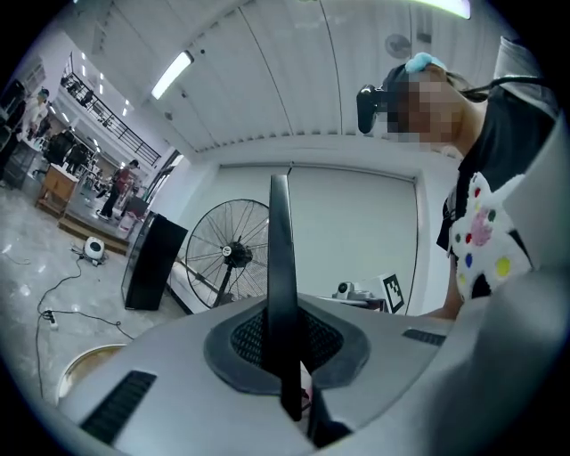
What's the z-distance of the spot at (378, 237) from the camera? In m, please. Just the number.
1.24
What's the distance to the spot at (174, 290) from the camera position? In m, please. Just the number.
1.61
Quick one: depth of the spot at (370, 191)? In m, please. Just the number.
1.46
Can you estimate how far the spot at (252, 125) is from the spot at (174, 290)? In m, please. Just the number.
2.90
